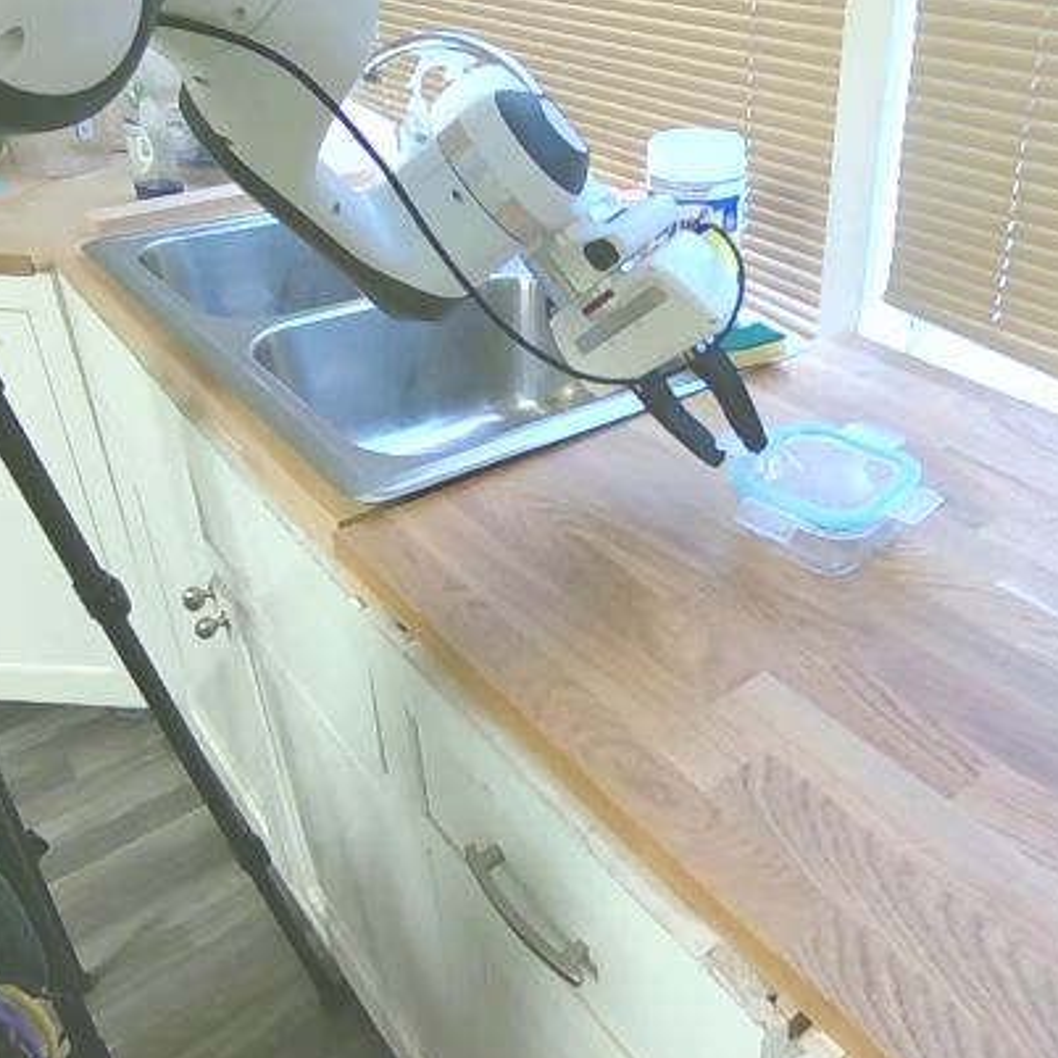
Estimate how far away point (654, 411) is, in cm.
86.1
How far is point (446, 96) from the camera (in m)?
0.743
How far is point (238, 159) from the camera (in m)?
0.548
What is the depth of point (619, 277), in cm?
75.1
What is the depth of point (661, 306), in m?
0.757
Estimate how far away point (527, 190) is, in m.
0.667
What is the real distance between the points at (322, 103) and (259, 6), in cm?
7.3
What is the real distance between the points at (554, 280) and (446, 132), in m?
0.141
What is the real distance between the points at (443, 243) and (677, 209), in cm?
17.3
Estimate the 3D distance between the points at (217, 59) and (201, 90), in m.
0.040
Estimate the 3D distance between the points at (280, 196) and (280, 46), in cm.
12.2
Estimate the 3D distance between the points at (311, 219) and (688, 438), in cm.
36.0
